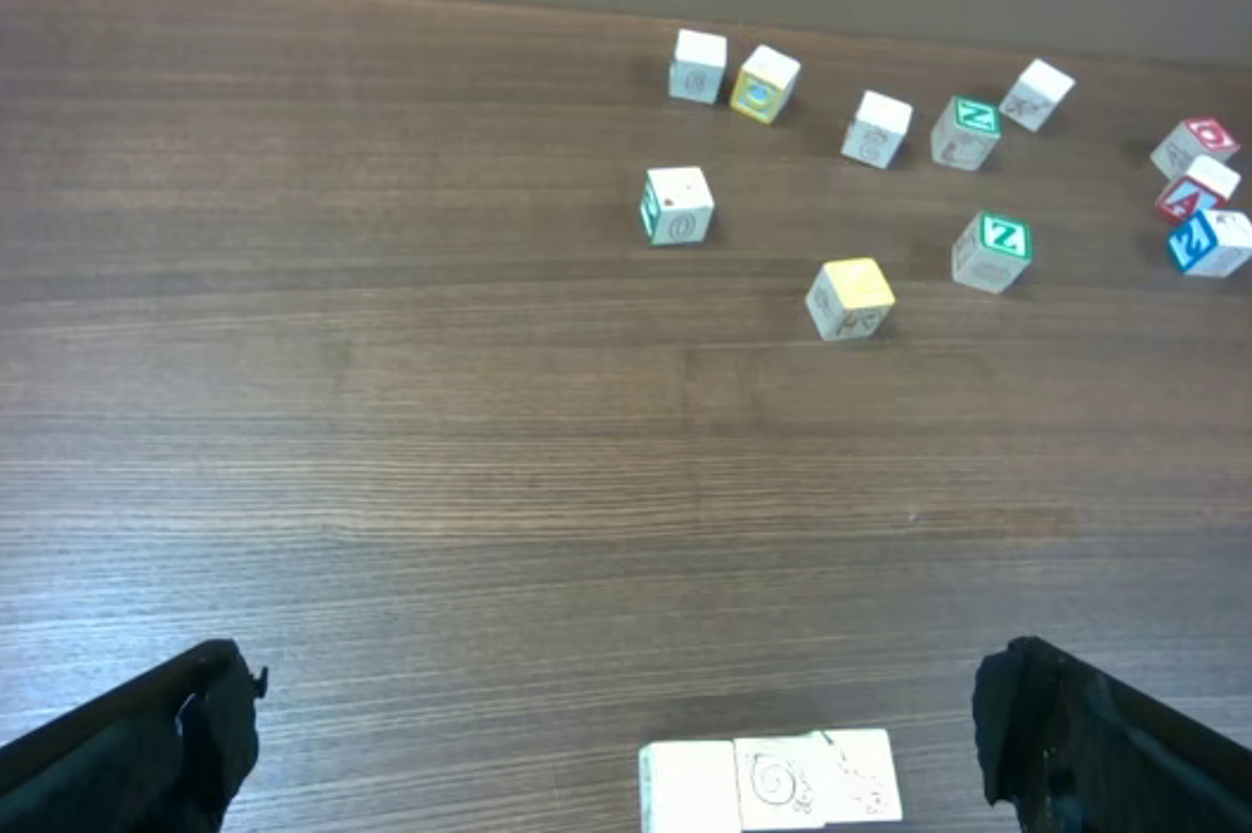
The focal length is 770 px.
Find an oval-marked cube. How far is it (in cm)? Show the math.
Location: (990, 252)
Endpoints: (980, 289), (1005, 215)
Span in the image = sqrt((1005 - 980)^2 + (289 - 215)^2) = 78 px
True span ≈ 4.3 cm
Depth = focal length * true span / span in the image = 770 * 4.3 / 78 = 42.4 cm
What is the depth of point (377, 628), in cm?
30.6
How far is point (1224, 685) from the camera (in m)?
0.34
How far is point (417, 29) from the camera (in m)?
0.49
